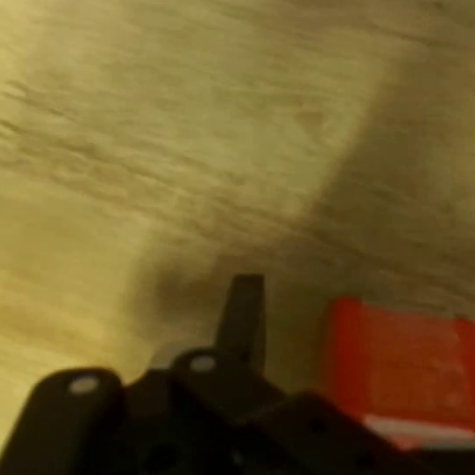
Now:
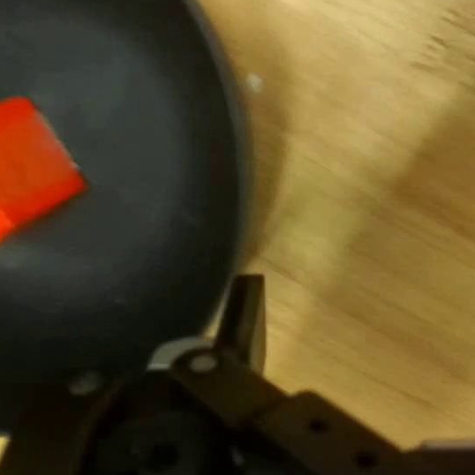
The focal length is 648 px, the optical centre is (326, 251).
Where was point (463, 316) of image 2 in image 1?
hidden
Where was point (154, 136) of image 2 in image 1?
out of view
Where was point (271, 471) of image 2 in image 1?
on the gripper
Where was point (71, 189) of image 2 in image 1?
out of view
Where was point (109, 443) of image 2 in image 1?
on the gripper
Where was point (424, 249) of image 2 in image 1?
hidden
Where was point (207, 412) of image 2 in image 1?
on the gripper
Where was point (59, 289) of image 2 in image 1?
out of view
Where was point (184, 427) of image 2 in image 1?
on the gripper
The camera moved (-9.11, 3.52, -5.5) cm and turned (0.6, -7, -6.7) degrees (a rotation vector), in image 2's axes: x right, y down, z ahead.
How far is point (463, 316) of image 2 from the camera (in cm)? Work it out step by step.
In image 1: hidden, so can't triangulate
Depth by eye ≈ 24.6 cm
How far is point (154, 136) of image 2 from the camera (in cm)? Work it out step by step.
In image 1: out of view, so can't triangulate
Depth by eye ≈ 23.9 cm
